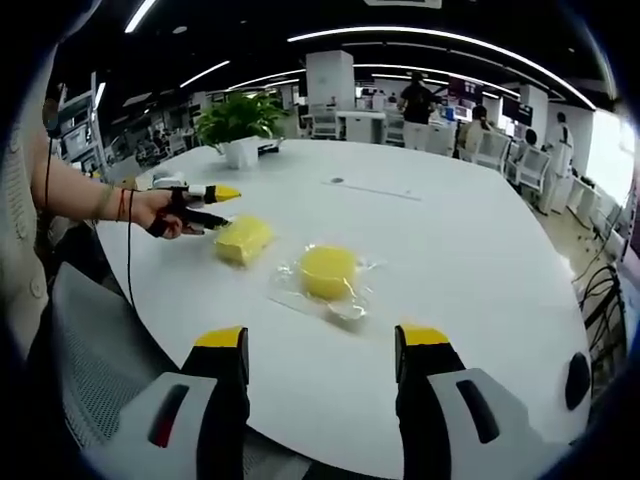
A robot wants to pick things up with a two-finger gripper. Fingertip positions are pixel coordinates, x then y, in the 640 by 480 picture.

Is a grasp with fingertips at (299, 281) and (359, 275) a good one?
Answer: Yes

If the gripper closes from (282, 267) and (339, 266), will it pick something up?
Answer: No

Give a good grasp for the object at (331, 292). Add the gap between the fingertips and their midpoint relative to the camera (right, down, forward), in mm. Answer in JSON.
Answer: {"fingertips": [[297, 284], [359, 284]], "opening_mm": 90, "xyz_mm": [10, 70, 299]}

